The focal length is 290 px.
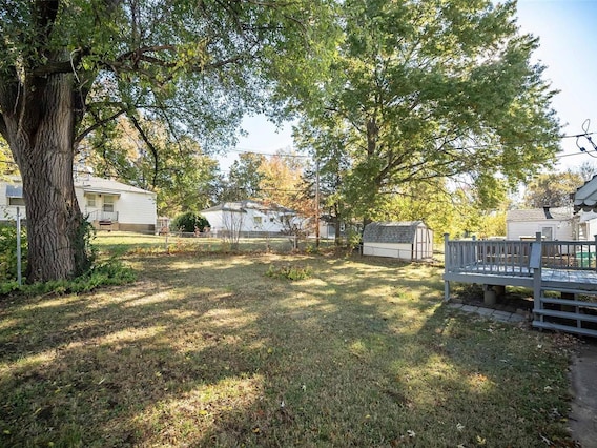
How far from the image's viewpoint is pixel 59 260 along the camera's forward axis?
6.55m

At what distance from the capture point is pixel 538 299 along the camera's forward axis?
525 cm

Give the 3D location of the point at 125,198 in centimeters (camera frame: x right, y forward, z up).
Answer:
(-1319, 2248, 197)

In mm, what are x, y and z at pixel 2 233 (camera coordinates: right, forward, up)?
(-7025, 7037, -237)

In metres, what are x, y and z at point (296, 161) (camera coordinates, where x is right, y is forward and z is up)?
(-0.15, 29.24, 6.26)

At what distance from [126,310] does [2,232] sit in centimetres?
448

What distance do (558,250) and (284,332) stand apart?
7754 millimetres

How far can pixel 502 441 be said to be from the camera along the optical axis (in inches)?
91.6

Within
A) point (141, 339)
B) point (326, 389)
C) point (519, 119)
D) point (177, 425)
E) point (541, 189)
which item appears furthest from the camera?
point (541, 189)

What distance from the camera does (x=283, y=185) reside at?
27.6 m

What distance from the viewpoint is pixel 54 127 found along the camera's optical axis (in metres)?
6.44

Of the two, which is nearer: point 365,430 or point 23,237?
point 365,430

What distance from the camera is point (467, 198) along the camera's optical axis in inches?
583

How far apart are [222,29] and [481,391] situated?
754 cm

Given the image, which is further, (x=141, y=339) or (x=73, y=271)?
(x=73, y=271)

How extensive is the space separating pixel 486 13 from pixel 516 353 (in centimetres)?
1346

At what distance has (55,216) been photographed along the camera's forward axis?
6.49 meters

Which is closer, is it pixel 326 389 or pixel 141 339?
pixel 326 389

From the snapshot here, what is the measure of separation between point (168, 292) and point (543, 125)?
14372 millimetres

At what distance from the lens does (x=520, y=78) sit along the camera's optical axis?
34.7 ft

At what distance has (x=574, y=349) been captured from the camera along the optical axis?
420 centimetres

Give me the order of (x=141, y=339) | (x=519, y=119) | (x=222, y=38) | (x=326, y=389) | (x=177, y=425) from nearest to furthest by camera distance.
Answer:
(x=177, y=425) < (x=326, y=389) < (x=141, y=339) < (x=222, y=38) < (x=519, y=119)

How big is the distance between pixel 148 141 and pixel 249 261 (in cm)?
595
